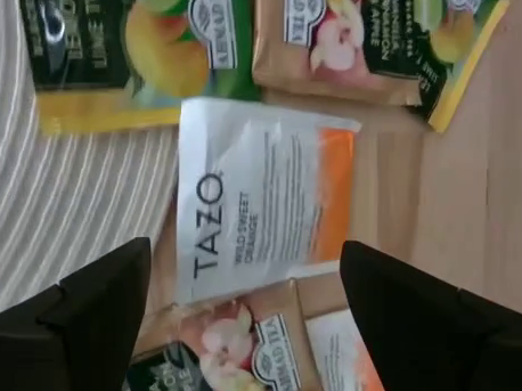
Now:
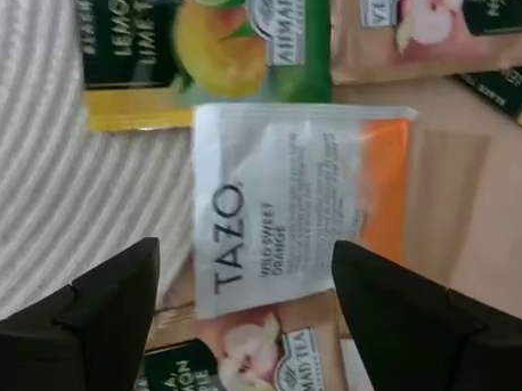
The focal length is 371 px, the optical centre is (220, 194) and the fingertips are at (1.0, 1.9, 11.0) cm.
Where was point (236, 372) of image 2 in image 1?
[217, 365]
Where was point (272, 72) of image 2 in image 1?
[213, 74]
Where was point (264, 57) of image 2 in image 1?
[206, 60]
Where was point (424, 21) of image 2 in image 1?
[333, 50]
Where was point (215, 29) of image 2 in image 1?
[163, 33]
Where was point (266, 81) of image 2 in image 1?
[208, 82]
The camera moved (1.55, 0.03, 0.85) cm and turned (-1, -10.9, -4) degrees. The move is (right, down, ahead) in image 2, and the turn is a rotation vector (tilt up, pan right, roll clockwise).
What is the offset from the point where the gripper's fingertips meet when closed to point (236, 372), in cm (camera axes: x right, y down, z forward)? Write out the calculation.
Match in image 1: (217, 365)
Lens distortion: small
With the camera's turn undone = (217, 365) rotated by (1, 10.9, 4) degrees = (276, 361)
Parallax in x = 276 - 236 = 40 px
Pixels from centre = 276 - 220 = 56 px
Depth = (focal length × move right - pixels from centre × move ahead) / parallax = (371 × 1.55 - 56 × 0.85) / 40 = (575.05 - 47.6) / 40 = 527.45 / 40 = 13.2 cm
Right of the camera = (x - centre x) × depth / focal length = (236 - 220) × 13.2 / 371 = 0.6 cm
Down from the camera = (y - centre y) × depth / focal length = (372 - 194) × 13.2 / 371 = 6.3 cm
From the fingertips = (right, down, depth) - fingertips = (0.6, 6.3, 13.2) - (1.0, 1.9, 11.0) = (-0.4, 4.4, 2.2) cm
Between the fingers? no
